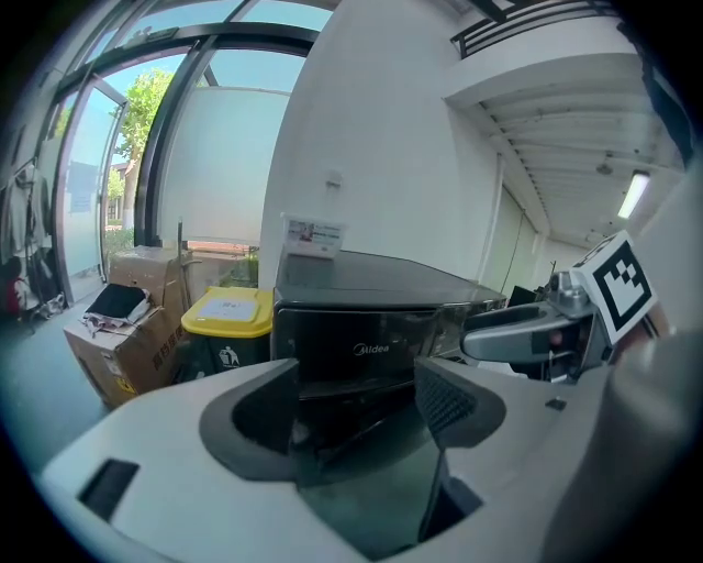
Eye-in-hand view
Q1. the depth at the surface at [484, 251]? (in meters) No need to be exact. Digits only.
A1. 1.76

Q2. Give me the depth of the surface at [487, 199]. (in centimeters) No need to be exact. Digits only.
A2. 153

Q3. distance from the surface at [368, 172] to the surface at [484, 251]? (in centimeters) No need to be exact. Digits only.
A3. 177

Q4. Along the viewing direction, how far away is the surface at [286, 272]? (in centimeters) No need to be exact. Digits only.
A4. 24

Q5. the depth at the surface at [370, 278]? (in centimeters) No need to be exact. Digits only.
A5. 28

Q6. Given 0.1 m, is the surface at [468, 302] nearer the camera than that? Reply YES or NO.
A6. NO

